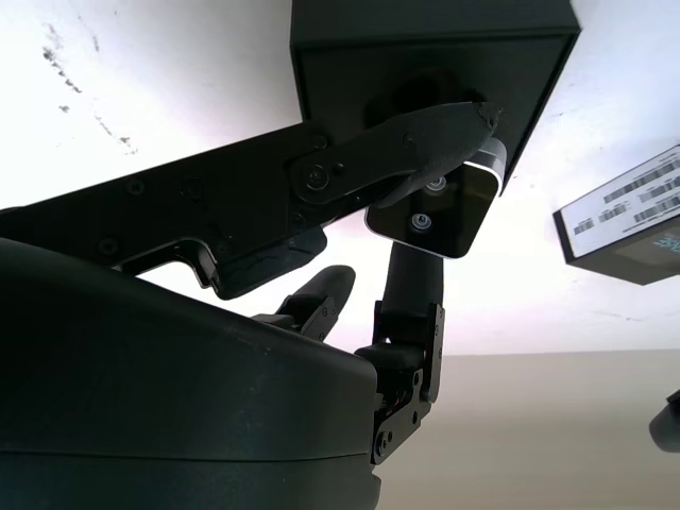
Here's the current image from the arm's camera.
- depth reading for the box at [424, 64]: 5.2 inches
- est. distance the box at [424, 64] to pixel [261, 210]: 3.2 inches
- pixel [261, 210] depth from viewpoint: 3.2 inches
